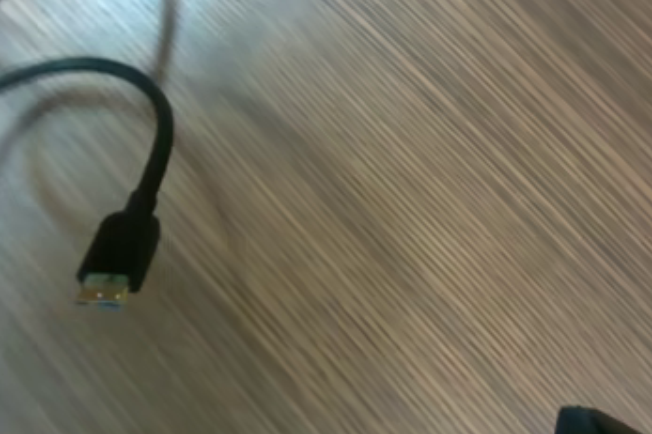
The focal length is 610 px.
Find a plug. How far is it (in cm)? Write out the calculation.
Location: (113, 269)
Edges: (97, 303), (143, 211)
Span in the image = sqrt((143 - 97)^2 + (303 - 211)^2) = 103 px
Actual span ≈ 3.8 cm
Distance = focal length * actual span / span in the image = 610 * 3.8 / 103 = 22.5 cm
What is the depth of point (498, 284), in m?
0.215
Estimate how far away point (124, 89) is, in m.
0.234
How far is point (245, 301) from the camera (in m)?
0.223
